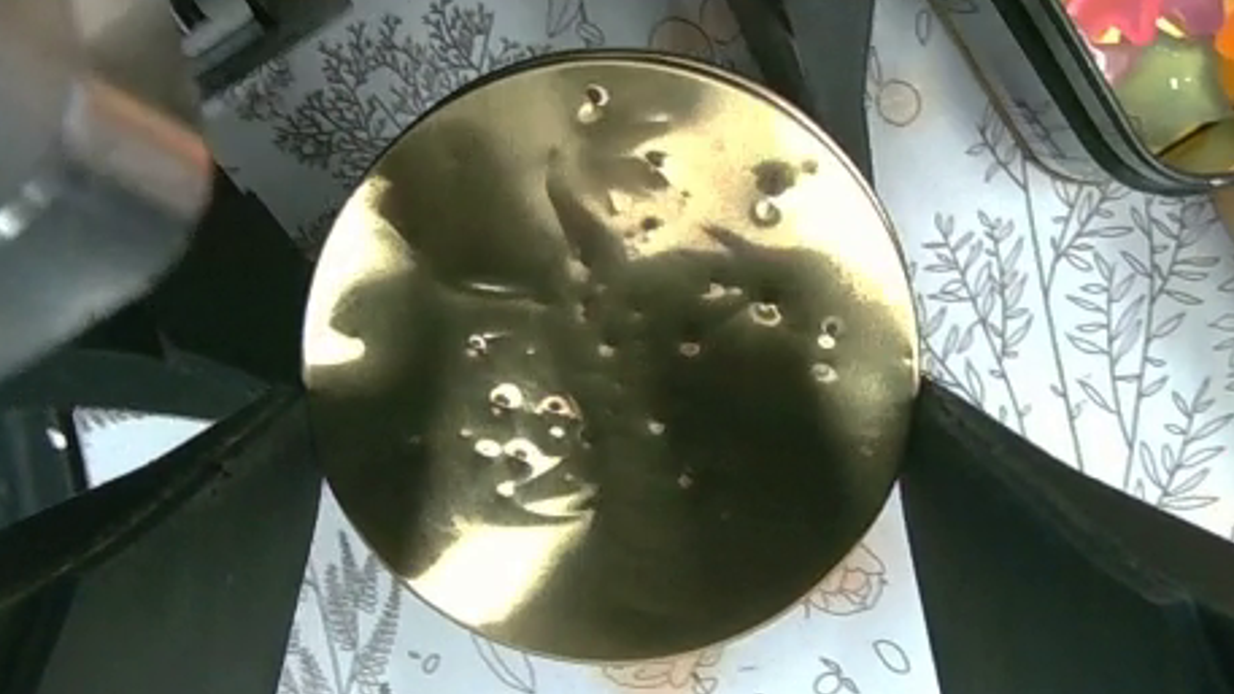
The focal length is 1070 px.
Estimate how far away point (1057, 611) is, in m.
0.10
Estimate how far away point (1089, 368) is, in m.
0.20
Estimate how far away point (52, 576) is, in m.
0.08
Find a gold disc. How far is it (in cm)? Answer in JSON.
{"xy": [614, 341], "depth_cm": 13.9}
